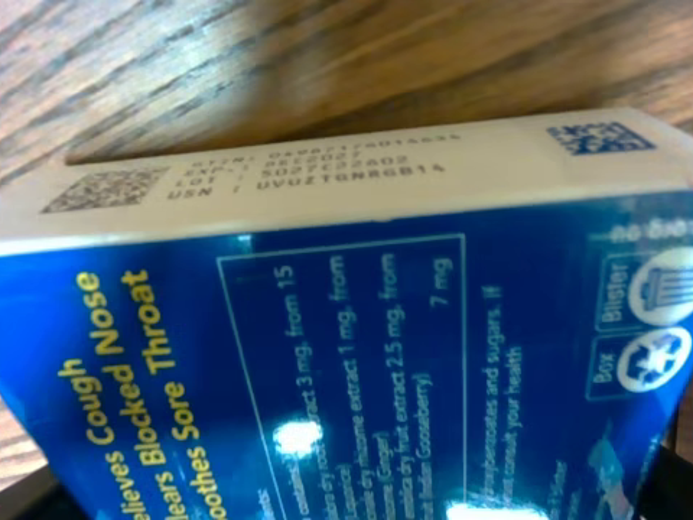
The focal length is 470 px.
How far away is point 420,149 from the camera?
0.06m

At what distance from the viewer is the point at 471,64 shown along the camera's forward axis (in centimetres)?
6.7

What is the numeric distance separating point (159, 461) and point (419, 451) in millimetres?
34

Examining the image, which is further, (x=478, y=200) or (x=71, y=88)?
(x=71, y=88)

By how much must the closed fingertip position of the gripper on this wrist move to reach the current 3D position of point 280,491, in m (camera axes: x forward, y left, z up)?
(-0.030, 0.013, 0.002)

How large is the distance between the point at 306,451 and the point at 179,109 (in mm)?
52

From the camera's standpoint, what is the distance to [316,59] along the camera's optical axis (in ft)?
0.22

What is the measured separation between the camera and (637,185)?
0.05 metres

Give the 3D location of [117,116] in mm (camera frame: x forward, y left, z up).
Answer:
(71, 34, 21)

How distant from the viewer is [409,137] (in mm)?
66

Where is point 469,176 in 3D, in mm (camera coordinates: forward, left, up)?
(52, -14, 9)

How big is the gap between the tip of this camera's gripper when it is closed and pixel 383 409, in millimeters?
40

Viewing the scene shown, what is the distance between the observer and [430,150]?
6.0cm

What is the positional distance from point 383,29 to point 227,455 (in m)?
0.06

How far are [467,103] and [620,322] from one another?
38mm

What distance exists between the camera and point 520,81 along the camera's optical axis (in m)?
0.07

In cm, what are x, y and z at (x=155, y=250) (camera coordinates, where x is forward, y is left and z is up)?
(4.9, 2.0, 0.1)

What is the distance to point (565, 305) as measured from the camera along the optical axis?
5.1 cm

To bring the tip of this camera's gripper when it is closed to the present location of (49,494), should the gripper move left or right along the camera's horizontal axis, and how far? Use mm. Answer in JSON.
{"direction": "left", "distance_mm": 42}

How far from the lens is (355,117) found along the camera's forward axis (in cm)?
7.1

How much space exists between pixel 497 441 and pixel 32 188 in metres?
0.07

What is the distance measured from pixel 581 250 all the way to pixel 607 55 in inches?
1.43

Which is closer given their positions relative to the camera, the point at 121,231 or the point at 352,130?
the point at 121,231
